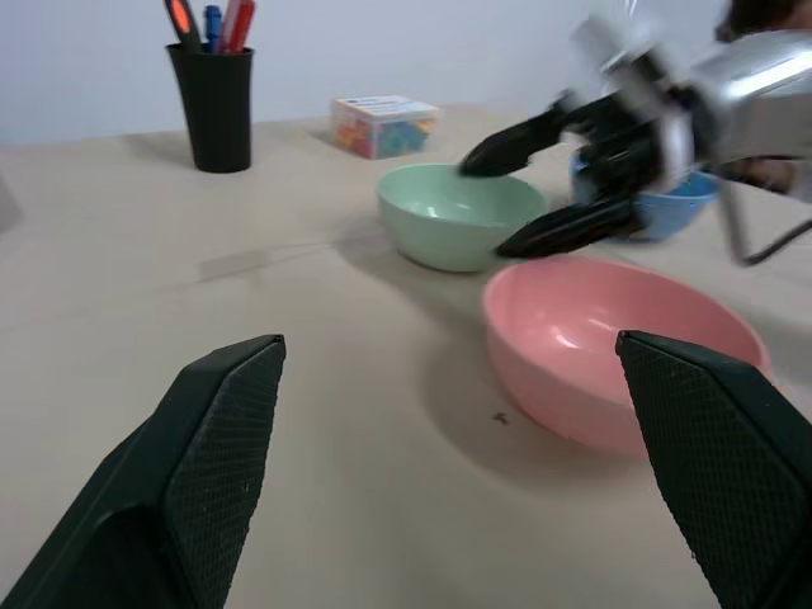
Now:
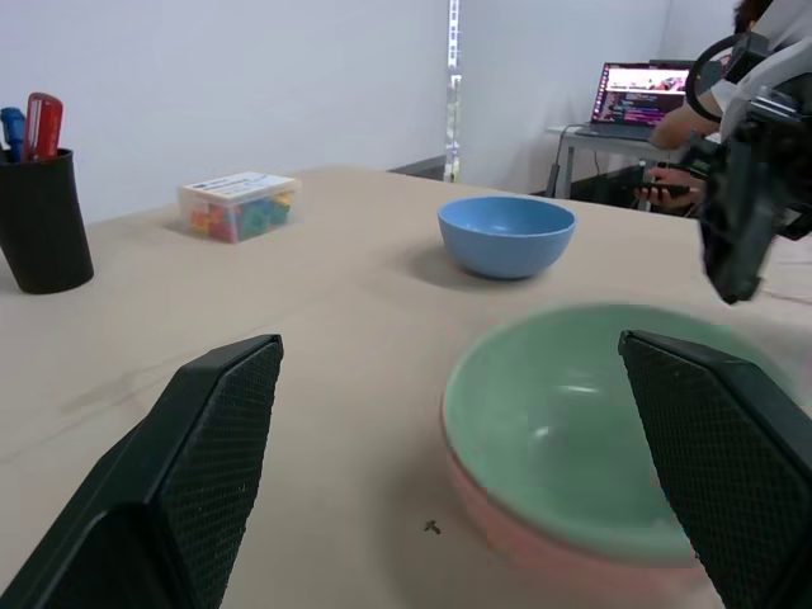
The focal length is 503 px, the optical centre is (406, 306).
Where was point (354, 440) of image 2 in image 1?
[446, 340]
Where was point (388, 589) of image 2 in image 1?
[450, 453]
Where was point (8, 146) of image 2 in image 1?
[206, 40]
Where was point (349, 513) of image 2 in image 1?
[430, 391]
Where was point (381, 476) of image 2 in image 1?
[463, 371]
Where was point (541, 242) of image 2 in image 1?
[671, 207]
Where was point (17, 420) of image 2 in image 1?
[183, 264]
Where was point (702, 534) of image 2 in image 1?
on the gripper
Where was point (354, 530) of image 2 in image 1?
[431, 405]
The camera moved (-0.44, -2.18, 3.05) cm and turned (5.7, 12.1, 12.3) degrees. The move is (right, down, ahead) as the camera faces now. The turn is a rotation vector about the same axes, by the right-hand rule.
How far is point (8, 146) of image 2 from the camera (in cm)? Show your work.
Same point in image 1: (206, 40)
Lens distortion: small
With the camera's turn undone = (206, 40) rotated by (-5.7, -12.1, -12.3) degrees = (29, 135)
Shift in x = 29 - 8 = 21 px
Pixels from centre = 29 - 406 = -377 px
Depth = (focal length * move right - pixels from centre * move ahead) / shift = (503 * (-0.44) - (-377) * 3.05) / 21 = (-221.32 - (-1149.85)) / 21 = 928.53 / 21 = 44.2 cm
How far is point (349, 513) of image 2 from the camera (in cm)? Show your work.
Same point in image 1: (430, 391)
Lens distortion: small
With the camera's turn undone = (430, 391) rotated by (-5.7, -12.1, -12.3) degrees = (347, 449)
Shift in y = 449 - 513 = -64 px
Pixels from centre = 449 - 306 = 143 px
Depth = (focal length * move down - pixels from centre * move ahead) / shift = (503 * (-2.18) - 143 * 3.05) / (-64) = (-1096.54 - 436.15) / (-64) = -1532.69 / (-64) = 23.9 cm
